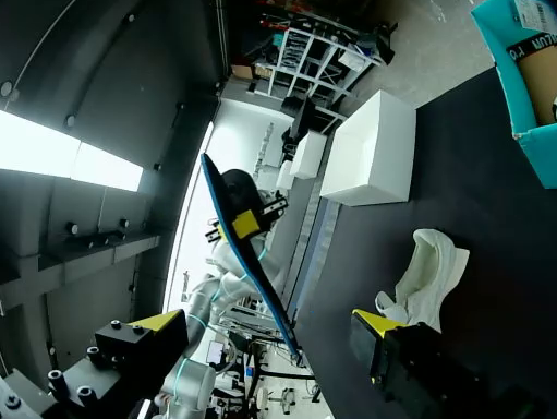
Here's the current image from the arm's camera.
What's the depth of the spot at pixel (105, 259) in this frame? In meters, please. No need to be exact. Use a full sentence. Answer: By my estimate, the spot at pixel (105, 259) is 2.5 m from the camera.
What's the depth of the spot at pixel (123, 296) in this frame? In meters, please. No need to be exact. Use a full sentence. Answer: By my estimate, the spot at pixel (123, 296) is 3.8 m from the camera.
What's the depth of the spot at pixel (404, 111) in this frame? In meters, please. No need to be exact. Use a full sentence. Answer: By my estimate, the spot at pixel (404, 111) is 0.6 m from the camera.
